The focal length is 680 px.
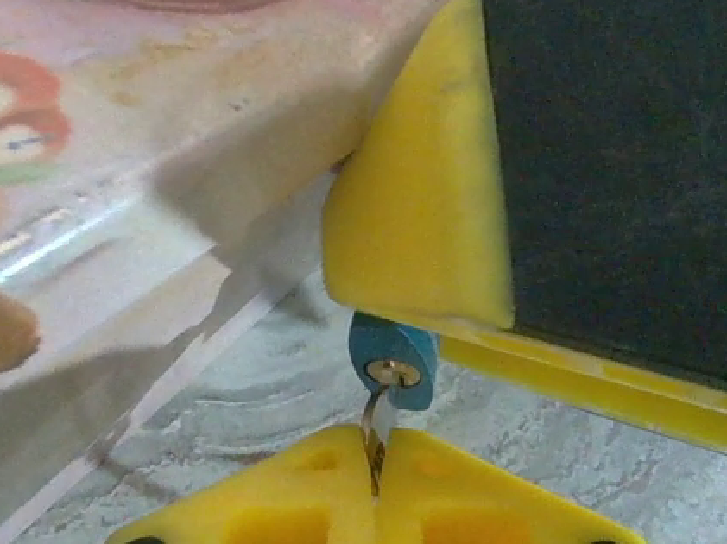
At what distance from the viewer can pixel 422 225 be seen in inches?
2.64

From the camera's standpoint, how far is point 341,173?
3.36 inches

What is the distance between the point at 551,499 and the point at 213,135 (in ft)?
0.17

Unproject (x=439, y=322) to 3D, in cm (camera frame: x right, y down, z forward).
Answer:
(0.7, 0.5, 6.4)

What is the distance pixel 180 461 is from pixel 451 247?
86 mm

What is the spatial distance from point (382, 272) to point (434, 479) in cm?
2.4

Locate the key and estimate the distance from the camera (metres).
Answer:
[375, 427], 0.091 metres

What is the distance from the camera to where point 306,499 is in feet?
0.24

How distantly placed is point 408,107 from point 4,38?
39 mm

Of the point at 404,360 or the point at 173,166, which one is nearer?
the point at 173,166

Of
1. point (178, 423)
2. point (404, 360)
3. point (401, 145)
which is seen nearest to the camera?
point (401, 145)

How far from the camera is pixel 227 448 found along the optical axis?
5.20 inches

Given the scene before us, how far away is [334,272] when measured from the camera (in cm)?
8.4

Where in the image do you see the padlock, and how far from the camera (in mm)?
(389, 354), 97 mm

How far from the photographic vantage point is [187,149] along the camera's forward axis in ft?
0.20

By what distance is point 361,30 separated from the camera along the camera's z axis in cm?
7.6

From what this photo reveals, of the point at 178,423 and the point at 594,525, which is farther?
the point at 178,423

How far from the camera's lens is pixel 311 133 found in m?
0.07

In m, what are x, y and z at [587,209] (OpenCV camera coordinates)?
(0.018, -0.005, 0.055)

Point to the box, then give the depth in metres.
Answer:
(47, 61), 0.059 metres
